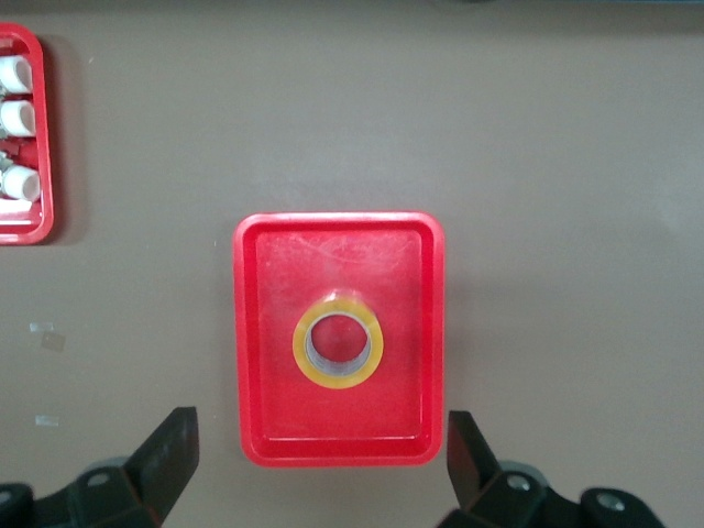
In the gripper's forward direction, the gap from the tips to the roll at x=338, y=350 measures 40 centimetres.
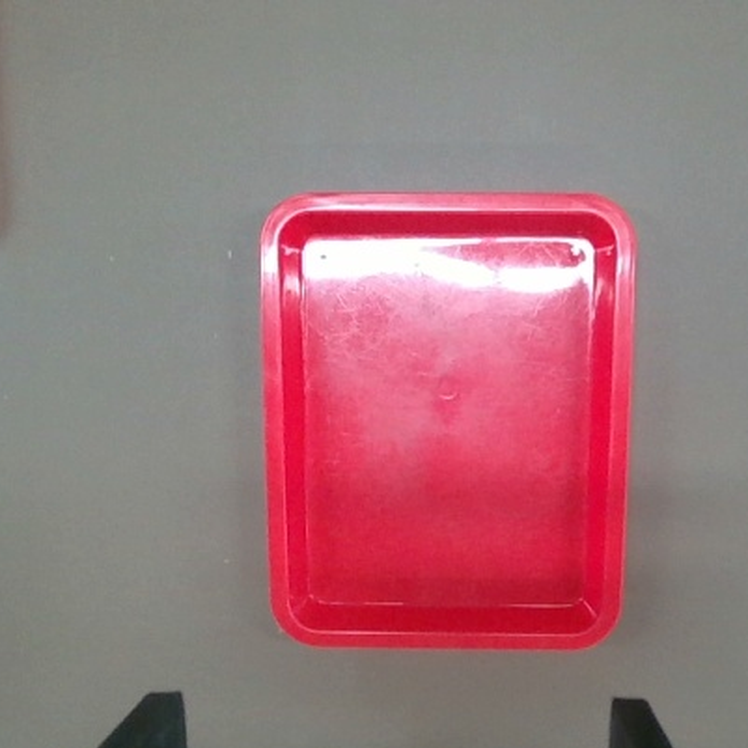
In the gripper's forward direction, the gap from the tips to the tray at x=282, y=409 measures 37 centimetres.
